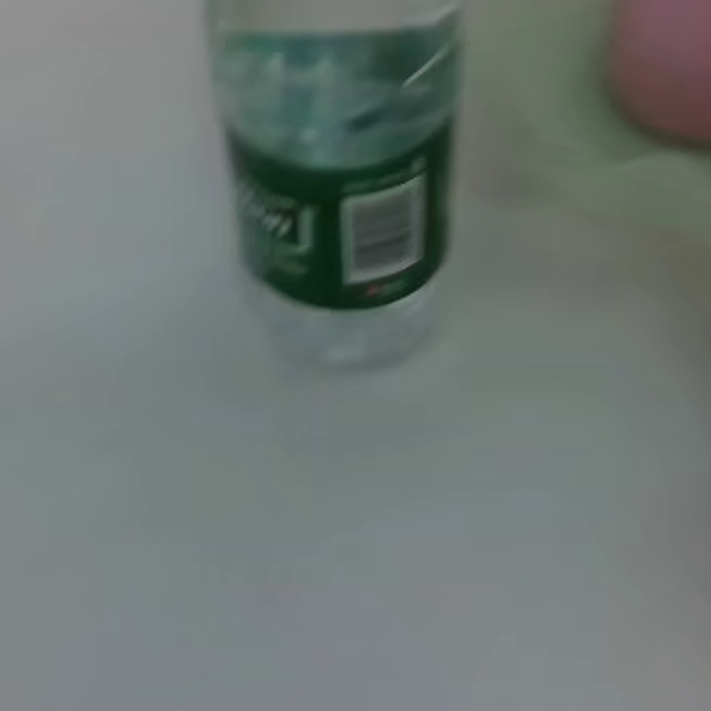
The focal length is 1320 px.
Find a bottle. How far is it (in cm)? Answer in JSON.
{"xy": [337, 75], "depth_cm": 30.1}
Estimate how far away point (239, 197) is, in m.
0.346
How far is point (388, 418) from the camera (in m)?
0.374
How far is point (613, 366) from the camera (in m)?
0.383
